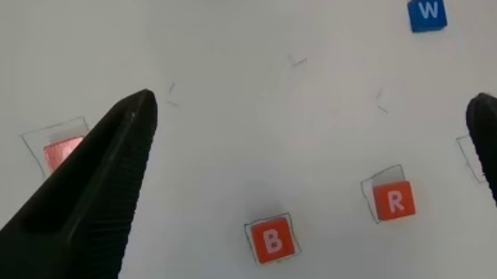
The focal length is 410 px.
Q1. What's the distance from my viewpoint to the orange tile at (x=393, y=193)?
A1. 35.6 centimeters.

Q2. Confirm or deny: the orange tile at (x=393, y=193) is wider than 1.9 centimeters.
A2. Yes.

